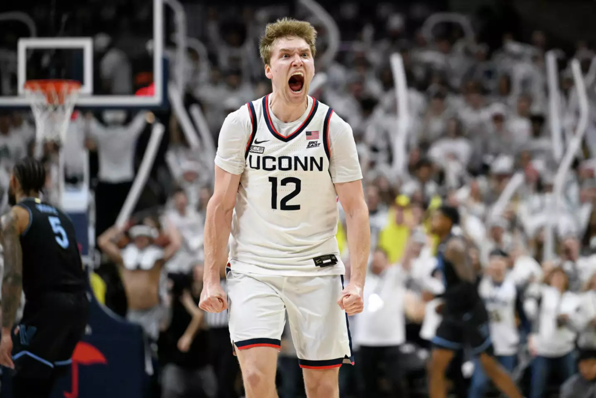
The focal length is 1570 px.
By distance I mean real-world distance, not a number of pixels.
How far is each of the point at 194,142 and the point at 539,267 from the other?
646 centimetres

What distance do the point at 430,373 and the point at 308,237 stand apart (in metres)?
7.86

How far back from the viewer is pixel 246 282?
8.48 metres

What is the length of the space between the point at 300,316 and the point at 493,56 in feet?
82.2

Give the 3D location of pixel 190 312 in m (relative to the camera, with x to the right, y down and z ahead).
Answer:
(-1.21, 1.27, 17.69)

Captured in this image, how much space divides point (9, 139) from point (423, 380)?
26.2ft

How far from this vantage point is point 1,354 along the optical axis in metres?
10.7

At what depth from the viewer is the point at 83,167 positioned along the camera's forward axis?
20750 mm

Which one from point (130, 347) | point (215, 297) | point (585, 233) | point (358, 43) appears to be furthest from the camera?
point (358, 43)

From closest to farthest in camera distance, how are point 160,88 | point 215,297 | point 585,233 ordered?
point 215,297 → point 160,88 → point 585,233

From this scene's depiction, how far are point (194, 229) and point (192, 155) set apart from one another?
418 cm

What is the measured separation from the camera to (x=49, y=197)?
584 inches

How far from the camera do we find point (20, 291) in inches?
421

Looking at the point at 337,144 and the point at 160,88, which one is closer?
the point at 337,144

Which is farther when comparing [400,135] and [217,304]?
[400,135]

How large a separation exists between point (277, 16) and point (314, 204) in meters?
27.4

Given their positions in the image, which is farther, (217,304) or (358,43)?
(358,43)

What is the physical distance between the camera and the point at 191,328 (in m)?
17.4

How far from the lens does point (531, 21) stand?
121 feet

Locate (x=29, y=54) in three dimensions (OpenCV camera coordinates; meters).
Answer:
(-3.06, -1.65, 17.92)

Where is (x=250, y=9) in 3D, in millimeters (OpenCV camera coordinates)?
(-1081, -4312, 35812)

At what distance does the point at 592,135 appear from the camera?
1131 inches

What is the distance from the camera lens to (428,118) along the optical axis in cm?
2808
